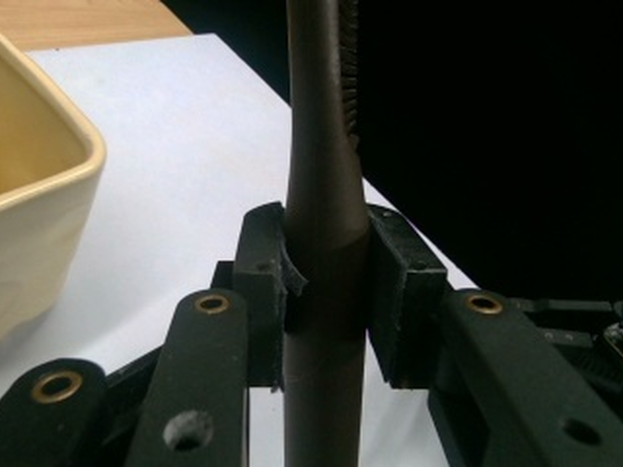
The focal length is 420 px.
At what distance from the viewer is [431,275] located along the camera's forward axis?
78 millimetres

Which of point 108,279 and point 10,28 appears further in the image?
point 10,28

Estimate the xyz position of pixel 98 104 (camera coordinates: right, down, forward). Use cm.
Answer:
(-16.4, -10.0, 31.2)

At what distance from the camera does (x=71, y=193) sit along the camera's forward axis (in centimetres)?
13.6

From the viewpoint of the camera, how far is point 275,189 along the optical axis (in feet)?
1.208

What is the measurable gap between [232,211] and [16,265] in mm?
190

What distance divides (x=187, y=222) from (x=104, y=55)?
0.181 metres

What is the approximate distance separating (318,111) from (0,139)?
0.552 ft

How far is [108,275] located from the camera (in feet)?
0.772

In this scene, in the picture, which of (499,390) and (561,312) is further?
(561,312)

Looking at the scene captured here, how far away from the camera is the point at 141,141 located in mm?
313

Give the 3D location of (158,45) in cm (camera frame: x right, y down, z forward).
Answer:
(-14.9, -18.4, 40.0)

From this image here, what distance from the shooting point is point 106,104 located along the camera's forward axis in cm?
31.6

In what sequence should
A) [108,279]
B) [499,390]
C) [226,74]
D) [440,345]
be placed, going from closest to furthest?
[499,390], [440,345], [108,279], [226,74]

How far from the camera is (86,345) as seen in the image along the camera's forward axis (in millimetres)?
207

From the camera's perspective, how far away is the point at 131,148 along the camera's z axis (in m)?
0.303

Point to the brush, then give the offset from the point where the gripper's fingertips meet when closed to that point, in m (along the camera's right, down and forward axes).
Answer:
(322, 195), offset (0.002, -0.010, -0.025)

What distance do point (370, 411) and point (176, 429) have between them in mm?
261
